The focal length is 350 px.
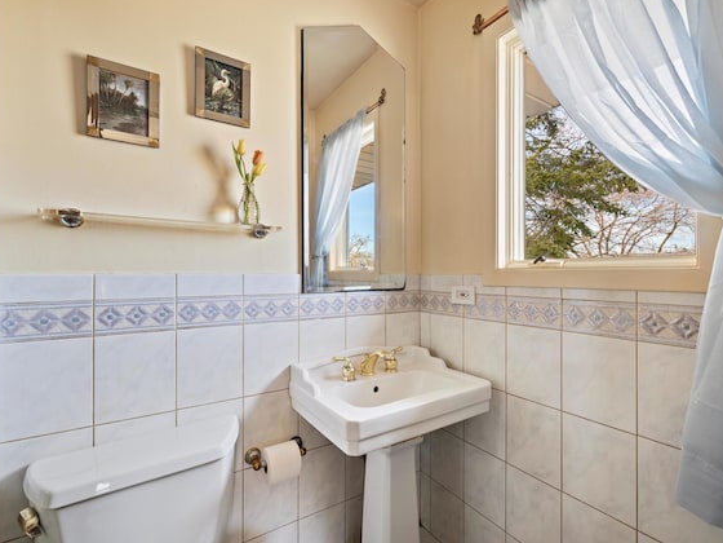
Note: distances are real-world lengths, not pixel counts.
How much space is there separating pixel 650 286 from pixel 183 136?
4.68 feet

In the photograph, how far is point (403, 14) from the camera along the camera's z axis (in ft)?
5.33

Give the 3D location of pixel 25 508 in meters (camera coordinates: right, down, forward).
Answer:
(-0.86, 0.61, 0.94)

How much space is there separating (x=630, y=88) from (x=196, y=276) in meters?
1.32

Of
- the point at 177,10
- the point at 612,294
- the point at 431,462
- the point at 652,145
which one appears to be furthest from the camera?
the point at 431,462

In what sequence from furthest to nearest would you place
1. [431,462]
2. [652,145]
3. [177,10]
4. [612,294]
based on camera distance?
[431,462] → [177,10] → [612,294] → [652,145]

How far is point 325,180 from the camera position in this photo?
1.42 metres

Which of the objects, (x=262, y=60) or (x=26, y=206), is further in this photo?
(x=262, y=60)

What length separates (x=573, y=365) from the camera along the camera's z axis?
1034mm

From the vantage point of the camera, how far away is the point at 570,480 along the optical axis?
104 centimetres

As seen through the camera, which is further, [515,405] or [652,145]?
[515,405]

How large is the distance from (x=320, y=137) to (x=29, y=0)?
2.80 ft

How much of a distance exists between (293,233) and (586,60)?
105cm

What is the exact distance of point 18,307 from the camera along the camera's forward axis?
0.95m

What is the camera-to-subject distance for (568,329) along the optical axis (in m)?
1.05

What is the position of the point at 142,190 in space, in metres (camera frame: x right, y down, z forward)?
(-0.66, -0.24, 1.09)

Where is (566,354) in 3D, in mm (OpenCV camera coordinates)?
(647, 262, 1054)

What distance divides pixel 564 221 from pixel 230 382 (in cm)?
127

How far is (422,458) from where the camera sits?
5.33 feet

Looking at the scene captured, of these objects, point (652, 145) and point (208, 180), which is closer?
point (652, 145)

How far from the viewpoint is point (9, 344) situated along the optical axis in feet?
3.08

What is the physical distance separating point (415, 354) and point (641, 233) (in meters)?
0.96

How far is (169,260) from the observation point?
44.1 inches
